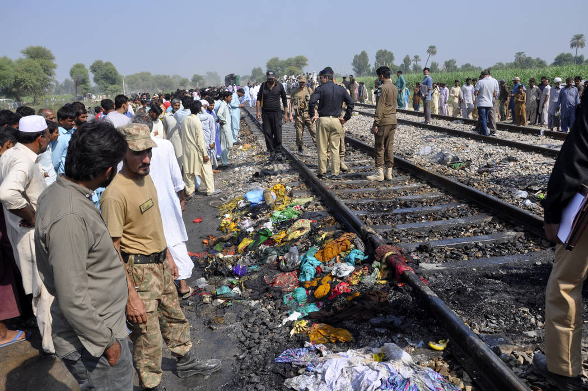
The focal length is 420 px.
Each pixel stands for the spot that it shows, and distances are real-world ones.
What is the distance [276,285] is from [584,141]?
331 centimetres

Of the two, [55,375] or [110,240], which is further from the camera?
[55,375]

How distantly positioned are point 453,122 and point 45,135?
53.6ft

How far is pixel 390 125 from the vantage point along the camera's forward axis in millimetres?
8031

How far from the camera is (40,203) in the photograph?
2082 mm

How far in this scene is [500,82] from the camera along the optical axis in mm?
19516

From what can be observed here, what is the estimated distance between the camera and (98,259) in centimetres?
217

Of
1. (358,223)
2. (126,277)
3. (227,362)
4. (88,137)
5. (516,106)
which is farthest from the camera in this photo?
(516,106)

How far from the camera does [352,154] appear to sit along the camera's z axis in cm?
1138

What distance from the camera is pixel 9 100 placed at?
7825cm

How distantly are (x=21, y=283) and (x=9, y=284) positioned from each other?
28cm

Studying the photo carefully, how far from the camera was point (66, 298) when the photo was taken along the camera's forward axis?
77.9 inches

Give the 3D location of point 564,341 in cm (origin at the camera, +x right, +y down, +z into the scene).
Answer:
(165, 89, 255)

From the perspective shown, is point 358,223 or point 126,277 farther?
point 358,223

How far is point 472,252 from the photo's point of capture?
4.91 m

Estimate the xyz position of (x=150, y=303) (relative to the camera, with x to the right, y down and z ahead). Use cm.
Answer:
(-101, 76, 295)

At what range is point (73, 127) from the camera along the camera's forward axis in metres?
6.47

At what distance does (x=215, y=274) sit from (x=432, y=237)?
2872 millimetres

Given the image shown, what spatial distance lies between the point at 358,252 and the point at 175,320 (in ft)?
8.05

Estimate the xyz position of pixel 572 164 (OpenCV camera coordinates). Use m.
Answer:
(1.57, -0.18, 2.36)

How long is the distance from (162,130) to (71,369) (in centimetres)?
660

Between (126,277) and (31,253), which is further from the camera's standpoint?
(31,253)

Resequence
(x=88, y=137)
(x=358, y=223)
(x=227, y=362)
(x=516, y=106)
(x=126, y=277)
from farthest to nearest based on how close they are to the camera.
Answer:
(x=516, y=106) > (x=358, y=223) > (x=227, y=362) > (x=126, y=277) > (x=88, y=137)
